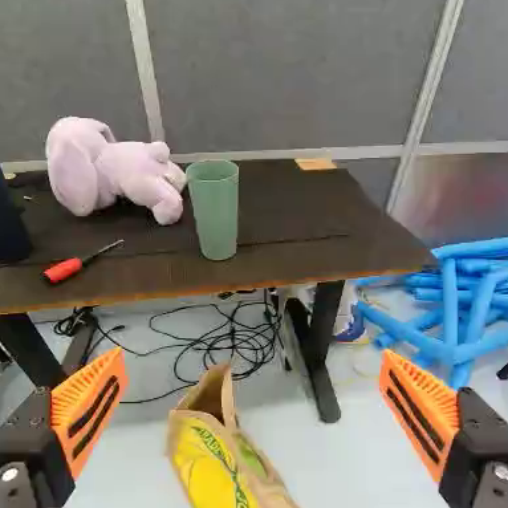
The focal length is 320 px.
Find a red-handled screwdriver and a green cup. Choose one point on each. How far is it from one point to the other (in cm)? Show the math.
Red-handled screwdriver: at (69, 267), depth ≈ 55.5 cm
Green cup: at (210, 219), depth ≈ 54.9 cm
Gap in the image plane ≈ 25.9 cm
Depth gap = 55.5 − 54.9 = 0.6 cm
Straight-line distance = √(gap in the image plane² + depth gap²) = √(25.9² + 0.6²) = 25.9 cm
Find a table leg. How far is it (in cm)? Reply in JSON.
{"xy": [16, 332], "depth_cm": 79.2}
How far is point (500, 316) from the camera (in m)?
1.35
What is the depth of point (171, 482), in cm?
90.2
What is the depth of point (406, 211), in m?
1.30
